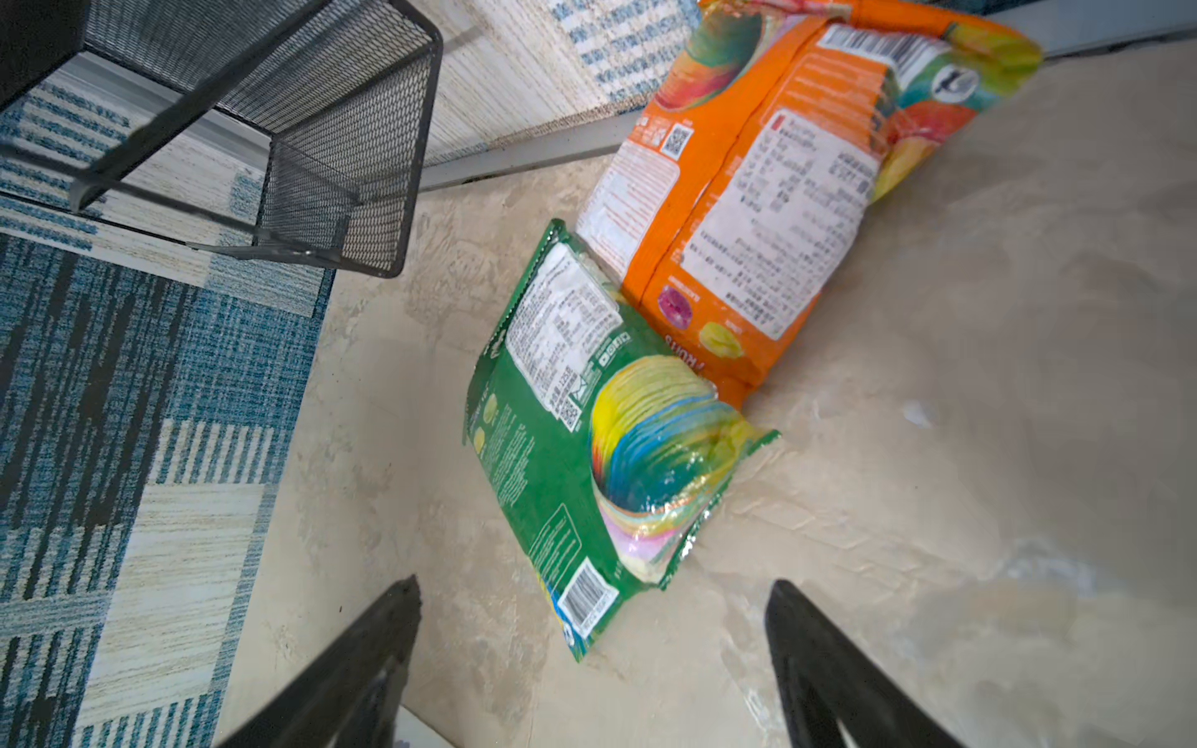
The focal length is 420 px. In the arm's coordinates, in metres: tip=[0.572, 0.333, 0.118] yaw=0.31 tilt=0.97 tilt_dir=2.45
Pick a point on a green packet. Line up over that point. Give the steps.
Green packet: at (602, 454)
Where the gripper would land: (733, 566)
Error right in the image ≈ -0.037 m
Error up in the image ≈ 0.040 m
Image right, in the arm's axes = (cos(yaw), sin(yaw)) = (cos(0.31), sin(0.31)) = (0.952, 0.305)
Image up, in the arm's axes = (-sin(yaw), cos(yaw)) = (-0.305, 0.952)
Move = error right × image right + error up × image up = -0.037 × (0.952, 0.305) + 0.040 × (-0.305, 0.952) = (-0.047, 0.027) m
Goal = tip + move = (0.572, 0.333) + (-0.047, 0.027) = (0.525, 0.360) m
Length of the move = √((-0.047)² + 0.027²) = 0.054 m
Lined up before moving (within 0.02 m)? 0.054 ≥ 0.02, so no
